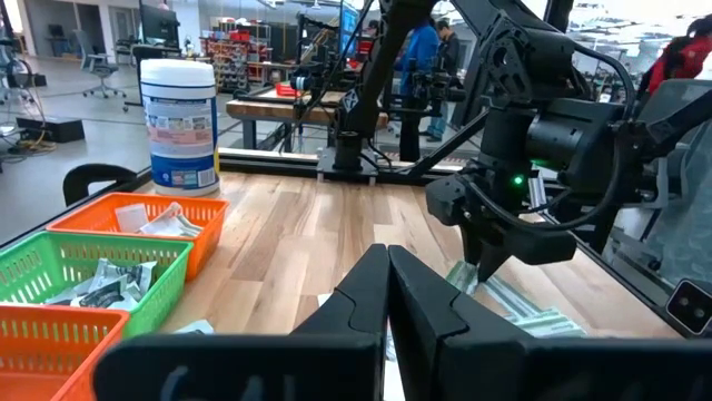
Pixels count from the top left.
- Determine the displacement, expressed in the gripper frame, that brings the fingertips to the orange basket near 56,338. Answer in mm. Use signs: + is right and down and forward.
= [-233, 126, 115]
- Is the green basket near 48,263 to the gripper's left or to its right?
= left
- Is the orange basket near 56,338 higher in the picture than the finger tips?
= no
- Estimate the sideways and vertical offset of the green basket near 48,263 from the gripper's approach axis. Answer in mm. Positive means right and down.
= [-325, 124]
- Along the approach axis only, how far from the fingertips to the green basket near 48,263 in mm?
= 220
